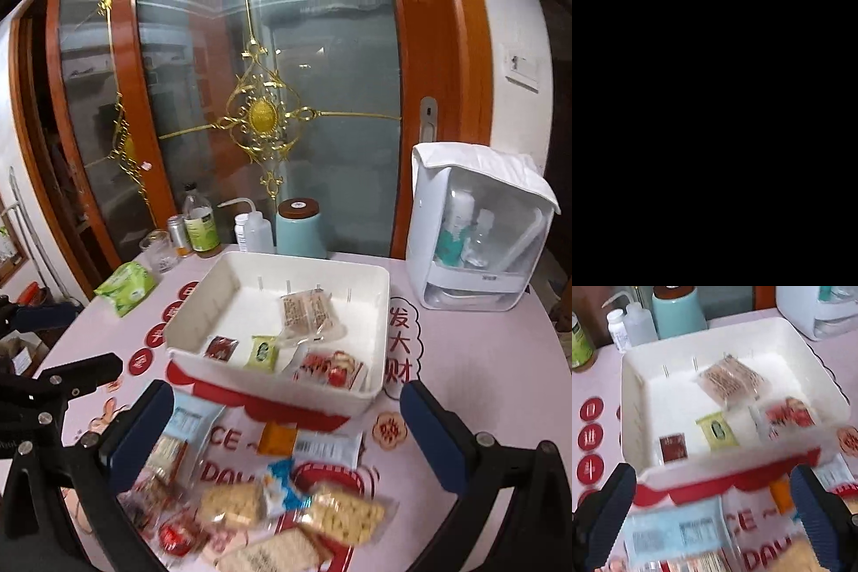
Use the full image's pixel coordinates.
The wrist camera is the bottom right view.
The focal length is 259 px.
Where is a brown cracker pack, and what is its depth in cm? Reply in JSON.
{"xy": [732, 379], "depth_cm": 43.4}
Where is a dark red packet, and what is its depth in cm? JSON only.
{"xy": [673, 446], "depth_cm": 40.2}
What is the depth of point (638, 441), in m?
0.385
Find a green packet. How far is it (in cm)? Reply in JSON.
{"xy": [716, 429], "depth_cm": 40.6}
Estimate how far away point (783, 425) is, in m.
0.358
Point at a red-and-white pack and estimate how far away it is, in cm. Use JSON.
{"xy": [789, 415], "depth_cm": 36.6}
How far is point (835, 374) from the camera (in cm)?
47.5
